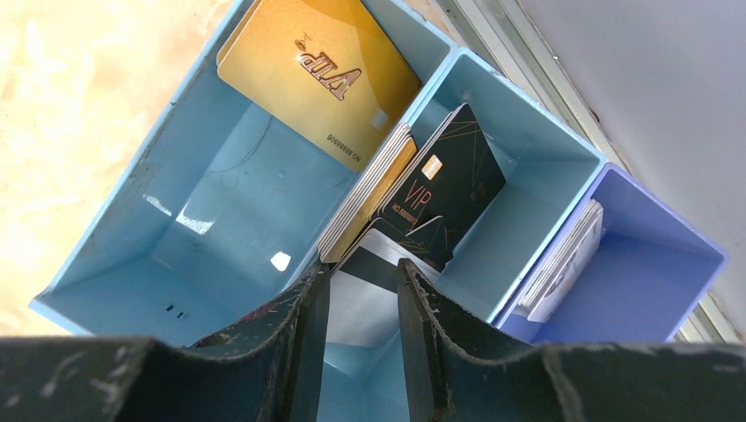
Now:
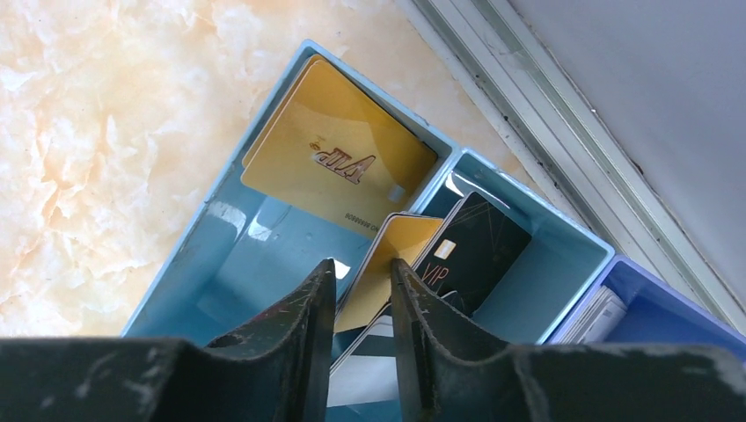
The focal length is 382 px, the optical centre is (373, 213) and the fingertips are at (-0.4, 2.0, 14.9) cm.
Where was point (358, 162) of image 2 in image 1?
[344, 74]
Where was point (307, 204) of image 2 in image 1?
[289, 116]
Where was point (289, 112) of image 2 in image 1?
out of view
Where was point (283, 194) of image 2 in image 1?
[265, 99]
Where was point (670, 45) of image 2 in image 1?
out of view
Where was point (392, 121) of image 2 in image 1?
[379, 31]
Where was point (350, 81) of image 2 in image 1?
out of view
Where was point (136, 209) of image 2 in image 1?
[67, 135]
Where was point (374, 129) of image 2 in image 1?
[361, 37]
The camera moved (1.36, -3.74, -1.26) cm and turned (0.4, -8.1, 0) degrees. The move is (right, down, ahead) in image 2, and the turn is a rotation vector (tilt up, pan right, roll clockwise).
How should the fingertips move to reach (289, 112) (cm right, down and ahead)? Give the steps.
Same point in image 1: out of view, so can't triangulate
Depth ≈ 14.5 cm
Right of the camera = (x - centre x) × depth / focal length = (289 - 373) × 14.5 / 382 = -3.2 cm
Down from the camera = (y - centre y) × depth / focal length = (112 - 213) × 14.5 / 382 = -3.8 cm
Offset = (right, down, depth) - fingertips = (-3.2, -3.8, 14.5) - (-0.4, 2.0, 14.9) = (-2.8, -5.8, -0.4) cm
Is that point where the fingertips would close? no
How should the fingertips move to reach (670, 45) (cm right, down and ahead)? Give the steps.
Same point in image 1: out of view, so can't triangulate
Depth ≈ 16.8 cm
Right of the camera ≈ 13.3 cm
Down from the camera ≈ -7.5 cm
Offset = (right, down, depth) - fingertips = (13.3, -7.5, 16.8) - (-0.4, 2.0, 14.9) = (13.7, -9.5, 1.9) cm
Is that point where the fingertips would close? no
